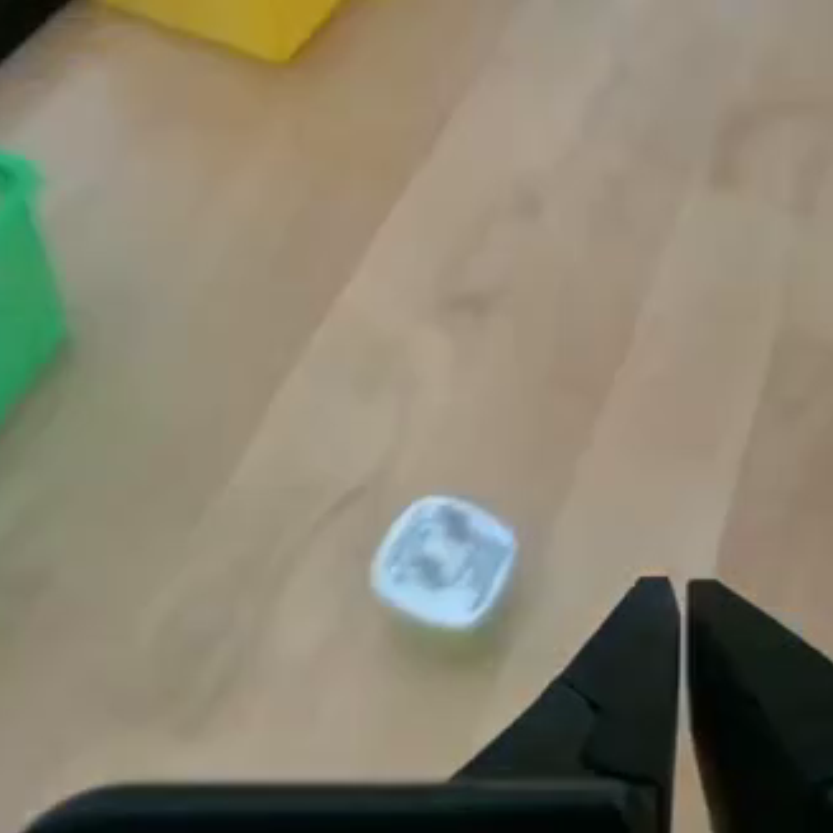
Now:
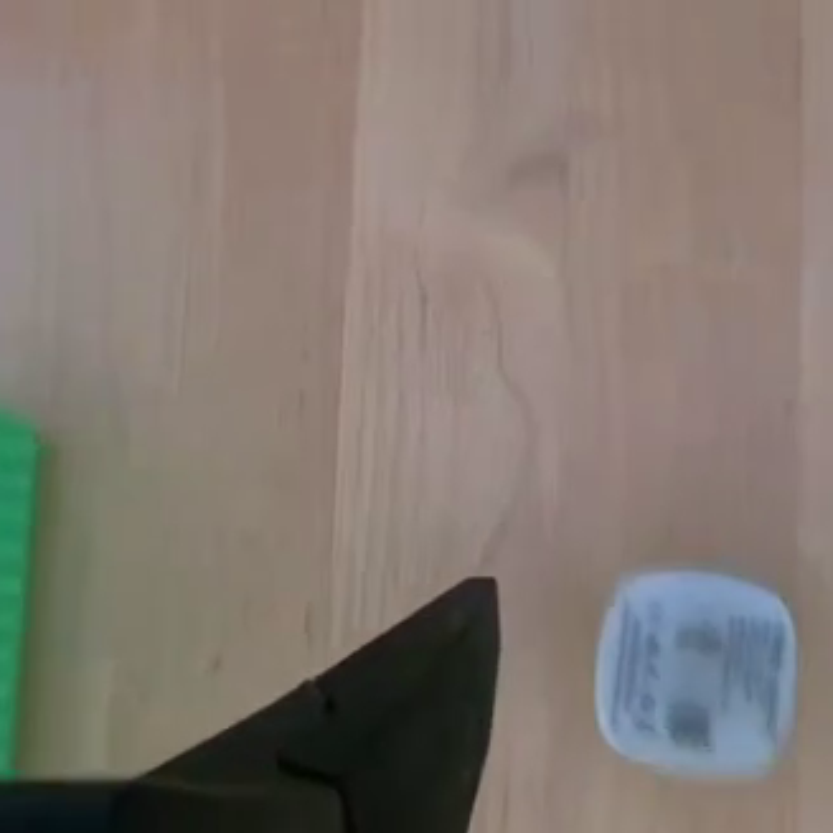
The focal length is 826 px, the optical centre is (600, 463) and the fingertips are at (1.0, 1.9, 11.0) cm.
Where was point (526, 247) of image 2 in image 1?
[442, 340]
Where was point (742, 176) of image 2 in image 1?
[583, 351]
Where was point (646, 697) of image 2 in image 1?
[412, 557]
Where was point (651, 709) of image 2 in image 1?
[412, 565]
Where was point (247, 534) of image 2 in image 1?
[178, 437]
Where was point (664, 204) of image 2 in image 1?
[532, 349]
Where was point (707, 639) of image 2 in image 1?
[463, 534]
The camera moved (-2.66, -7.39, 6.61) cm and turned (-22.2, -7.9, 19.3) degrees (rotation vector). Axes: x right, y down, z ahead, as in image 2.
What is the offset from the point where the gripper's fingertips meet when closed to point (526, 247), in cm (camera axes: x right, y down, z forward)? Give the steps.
Match in image 1: (442, 340)
Lens distortion: small
With the camera's turn undone = (442, 340) rotated by (22.2, 7.9, -19.3) degrees = (451, 37)
Shift in y = 37 − 247 = -210 px
Pixels from centre = 37 − 463 = -426 px
Depth = (focal length × move down − pixels from centre × move ahead) / shift = (826 × (-7.39) − (-426) × 6.61) / (-210) = (-6104.14 − (-2815.86)) / (-210) = -3288.28 / (-210) = 15.7 cm
Right of the camera = (x − centre x) × depth / focal length = (526 − 600) × 15.7 / 826 = -1.4 cm
Down from the camera = (y − centre y) × depth / focal length = (247 − 463) × 15.7 / 826 = -4.1 cm
Offset = (right, down, depth) − fingertips = (-1.4, -4.1, 15.7) − (1.0, 1.9, 11.0) = (-2.4, -6.0, 4.7) cm
Between the fingers? no
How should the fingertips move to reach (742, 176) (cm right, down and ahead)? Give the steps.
Match in image 1: (583, 351)
Lens distortion: small
With the camera's turn undone = (583, 351) rotated by (22.2, 7.9, -19.3) degrees = (601, -13)
Shift in y = -13 − 176 = -189 px
Pixels from centre = -13 − 463 = -476 px
Depth = (focal length × move down − pixels from centre × move ahead) / shift = (826 × (-7.39) − (-476) × 6.61) / (-189) = (-6104.14 − (-3146.36)) / (-189) = -2957.78 / (-189) = 15.6 cm
Right of the camera = (x − centre x) × depth / focal length = (742 − 600) × 15.6 / 826 = 2.7 cm
Down from the camera = (y − centre y) × depth / focal length = (176 − 463) × 15.6 / 826 = -5.4 cm
Offset = (right, down, depth) − fingertips = (2.7, -5.4, 15.6) − (1.0, 1.9, 11.0) = (1.7, -7.3, 4.6) cm
Between the fingers? no
